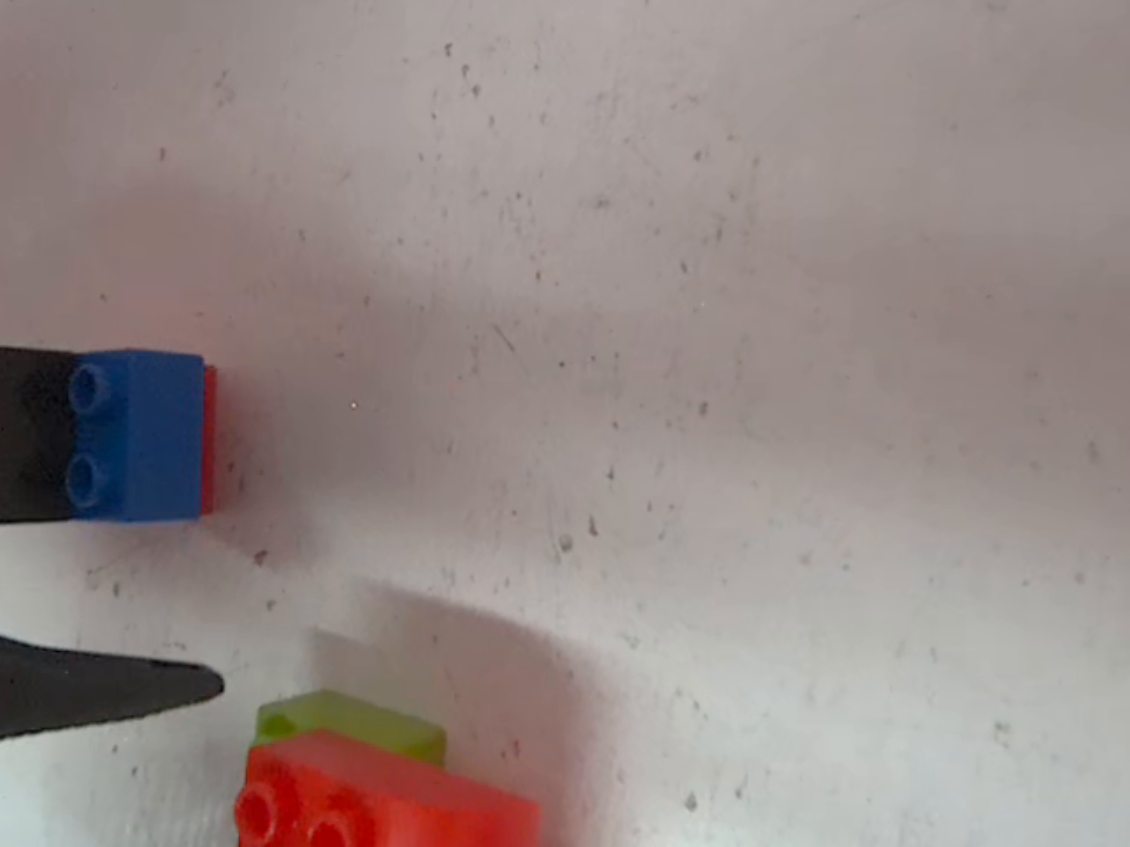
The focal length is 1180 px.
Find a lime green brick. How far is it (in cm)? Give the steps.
Position in the image: (325, 712)
Edges: (258, 713), (444, 736)
Size in the image = √((444 - 258)² + (736 - 713)²) = 187 px
Actual size ≈ 3.6 cm
Depth = focal length × actual size / size in the image = 1180 × 3.6 / 187 = 22.7 cm
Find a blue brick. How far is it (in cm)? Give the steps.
Position in the image: (137, 391)
Edges: (76, 436), (206, 436)
Size in the image = 206 - 76 = 130 px
Actual size ≈ 2.5 cm
Depth = focal length × actual size / size in the image = 1180 × 2.5 / 130 = 22.7 cm
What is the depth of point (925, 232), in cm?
18.8
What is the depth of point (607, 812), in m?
0.209
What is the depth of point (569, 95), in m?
0.227
